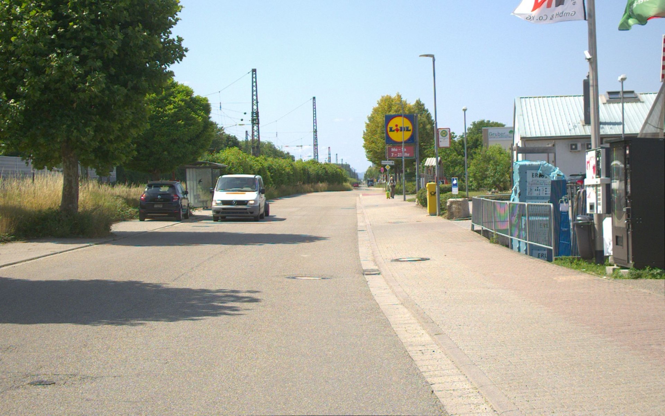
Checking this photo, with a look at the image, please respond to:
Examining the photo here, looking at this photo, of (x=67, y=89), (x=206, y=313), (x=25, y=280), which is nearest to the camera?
(x=206, y=313)

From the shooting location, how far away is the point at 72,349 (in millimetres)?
11186

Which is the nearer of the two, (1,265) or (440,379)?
(440,379)

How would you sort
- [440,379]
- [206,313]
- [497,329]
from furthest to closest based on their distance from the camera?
1. [206,313]
2. [497,329]
3. [440,379]

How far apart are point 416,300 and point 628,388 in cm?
715

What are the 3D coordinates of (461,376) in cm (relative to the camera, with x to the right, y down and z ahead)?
(106, 138, 954)

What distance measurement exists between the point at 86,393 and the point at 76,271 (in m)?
12.5

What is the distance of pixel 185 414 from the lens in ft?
26.0

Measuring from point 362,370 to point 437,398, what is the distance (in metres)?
1.34

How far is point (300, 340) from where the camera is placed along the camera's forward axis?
11.8 m

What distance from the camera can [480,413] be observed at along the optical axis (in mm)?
8035

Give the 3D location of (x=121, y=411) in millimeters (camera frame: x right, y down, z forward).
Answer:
(-1419, 1402, 8076)

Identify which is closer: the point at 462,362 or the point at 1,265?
the point at 462,362

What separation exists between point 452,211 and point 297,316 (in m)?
33.6

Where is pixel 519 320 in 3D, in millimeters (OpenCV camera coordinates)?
(2059, 1262, 12904)

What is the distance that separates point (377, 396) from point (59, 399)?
2.30m

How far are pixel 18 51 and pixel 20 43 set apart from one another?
273 millimetres

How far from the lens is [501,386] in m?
9.00

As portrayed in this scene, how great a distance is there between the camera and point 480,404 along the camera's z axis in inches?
329

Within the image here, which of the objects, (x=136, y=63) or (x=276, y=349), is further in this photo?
(x=136, y=63)

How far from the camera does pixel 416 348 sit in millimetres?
11300

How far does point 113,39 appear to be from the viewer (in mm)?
31818

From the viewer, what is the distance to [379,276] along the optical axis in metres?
20.2
